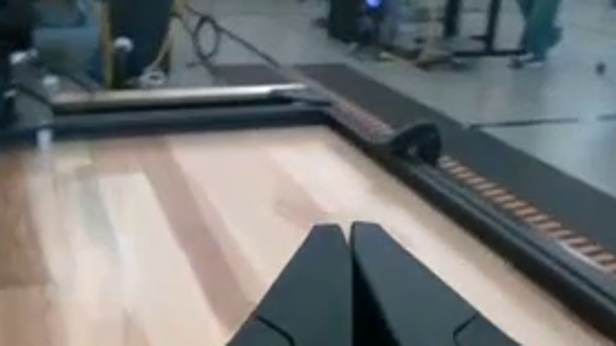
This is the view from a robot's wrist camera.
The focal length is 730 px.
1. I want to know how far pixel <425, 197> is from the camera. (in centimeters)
about 66.0 cm
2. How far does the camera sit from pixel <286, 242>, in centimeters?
about 55.6 cm
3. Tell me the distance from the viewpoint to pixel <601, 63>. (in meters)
about 5.066 m
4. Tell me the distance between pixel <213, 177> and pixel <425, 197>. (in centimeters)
about 19.4 cm
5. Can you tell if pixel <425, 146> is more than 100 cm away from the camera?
no
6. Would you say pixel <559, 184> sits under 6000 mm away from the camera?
yes
